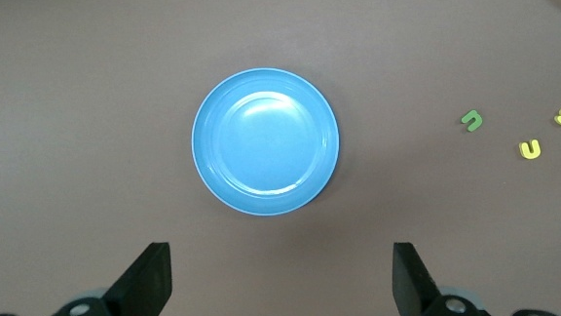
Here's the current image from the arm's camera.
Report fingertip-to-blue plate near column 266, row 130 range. approx. 361 mm
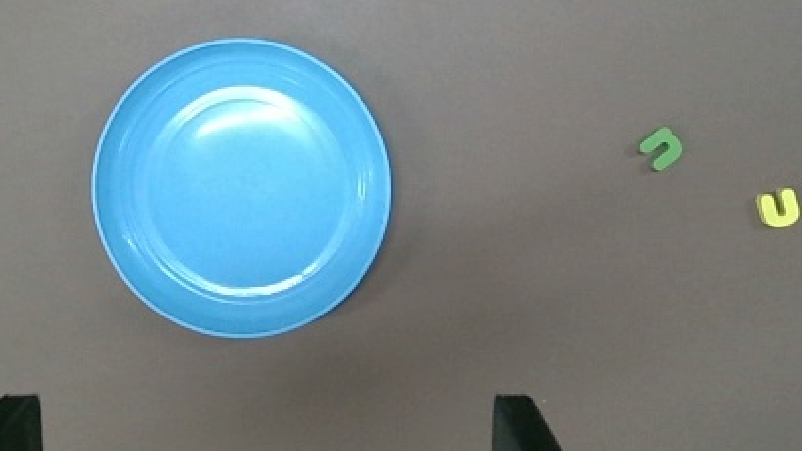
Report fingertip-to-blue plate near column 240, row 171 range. approx. 360 mm
